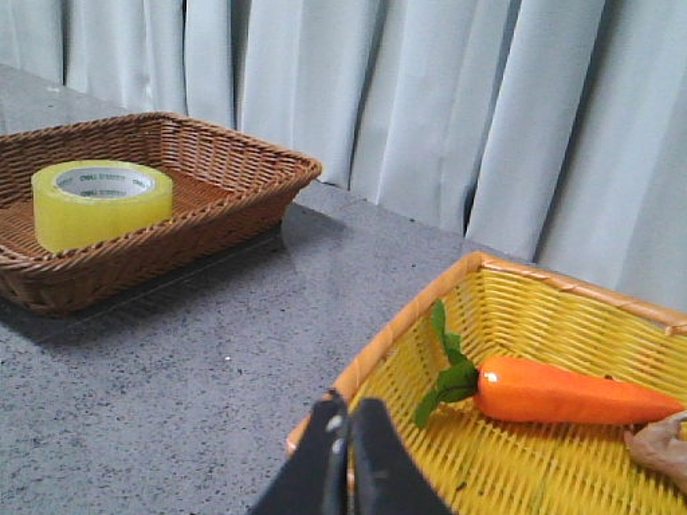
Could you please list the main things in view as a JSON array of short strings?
["brown woven basket", "roll of tape", "yellow woven basket", "carrot", "light brown object", "curtain", "grey speckled surface", "gripper"]
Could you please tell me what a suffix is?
A suffix is a group of letters added to the end of a word to change its meaning or function.
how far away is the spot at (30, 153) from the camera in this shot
63.1 cm
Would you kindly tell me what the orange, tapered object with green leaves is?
It is a carrot, possibly a toy one.
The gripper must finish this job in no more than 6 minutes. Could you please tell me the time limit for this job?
6 minutes.
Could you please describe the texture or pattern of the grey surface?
Speckled, with fine light and dark flecks.
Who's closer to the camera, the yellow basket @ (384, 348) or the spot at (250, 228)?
The yellow basket @ (384, 348)
